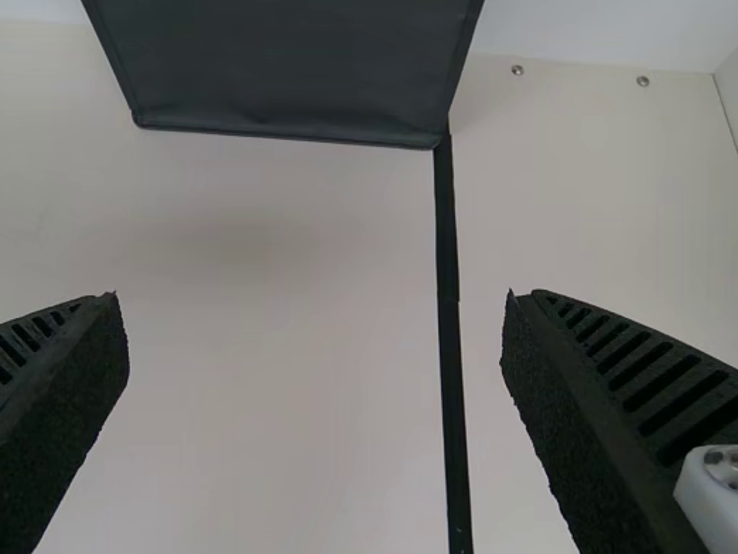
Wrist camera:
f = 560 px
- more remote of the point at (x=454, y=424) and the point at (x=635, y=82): The point at (x=635, y=82).
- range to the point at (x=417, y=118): 511 mm.
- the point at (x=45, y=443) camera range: 82 mm.
